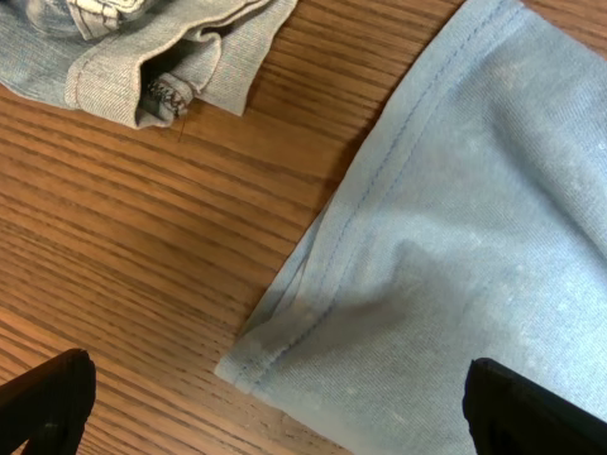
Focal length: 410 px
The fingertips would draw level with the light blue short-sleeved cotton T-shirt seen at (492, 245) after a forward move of 57 mm.
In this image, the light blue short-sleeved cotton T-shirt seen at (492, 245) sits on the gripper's right.
